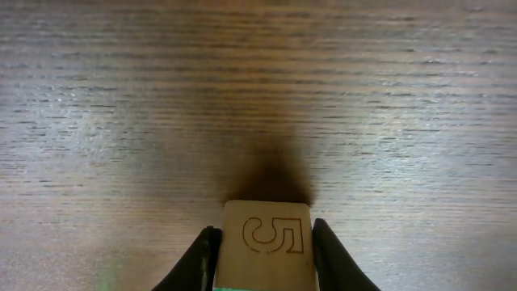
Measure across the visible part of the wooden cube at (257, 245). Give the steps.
Physical size ≈ 2.7 cm
Edges: (221, 245), (311, 246)
Size in the image = √((311 − 221)² + (246 − 245)²) = 90 px
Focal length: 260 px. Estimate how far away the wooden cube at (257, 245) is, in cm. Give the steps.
Depth = focal length × physical size ÷ size in the image = 260 × 2.7 ÷ 90 = 7.8 cm
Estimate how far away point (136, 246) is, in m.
0.117
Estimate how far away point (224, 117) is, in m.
0.072
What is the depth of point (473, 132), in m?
0.075
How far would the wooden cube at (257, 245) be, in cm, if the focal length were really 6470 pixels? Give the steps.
Depth = focal length × physical size ÷ size in the image = 6470 × 2.7 ÷ 90 = 194.1 cm
